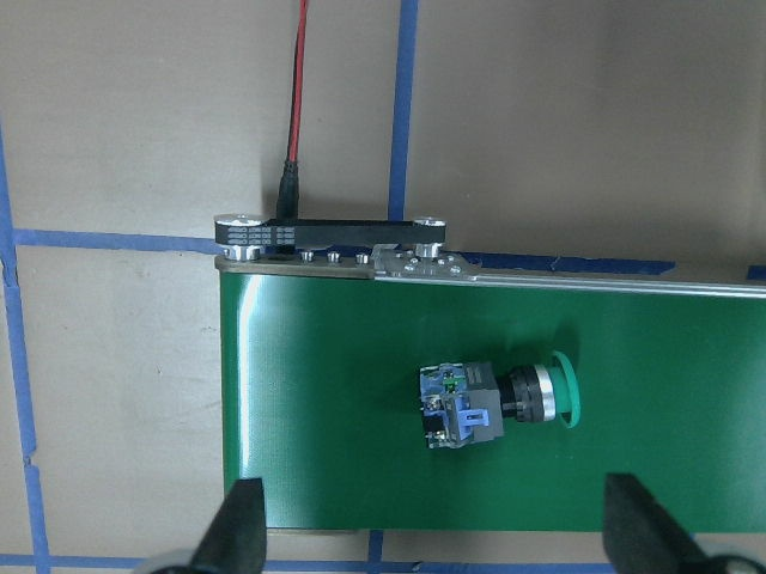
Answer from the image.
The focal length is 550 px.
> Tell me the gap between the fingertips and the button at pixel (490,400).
Approximately 12.3 centimetres.
